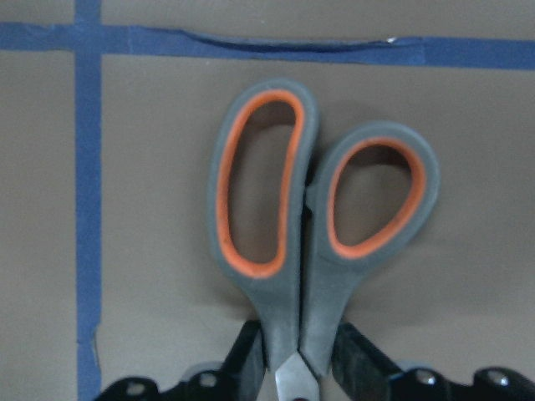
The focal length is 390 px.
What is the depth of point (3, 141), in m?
0.144
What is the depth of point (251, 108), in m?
0.138
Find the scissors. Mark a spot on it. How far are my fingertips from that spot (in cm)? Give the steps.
Where the fingertips would meet: at (297, 341), depth ≈ 16.0 cm
Scissors: at (299, 325), depth ≈ 14.1 cm
Ahead = object depth - fingertip depth = 14.1 - 16.0 = -1.9 cm
Right of the fingertips ≈ -0.1 cm
Down from the fingertips ≈ -1.3 cm
Straight-line distance = sqrt(ahead^2 + right^2 + down^2) = sqrt((-1.9)^2 + (-0.1)^2 + (-1.3)^2) = 2.3 cm
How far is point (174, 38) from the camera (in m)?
0.137
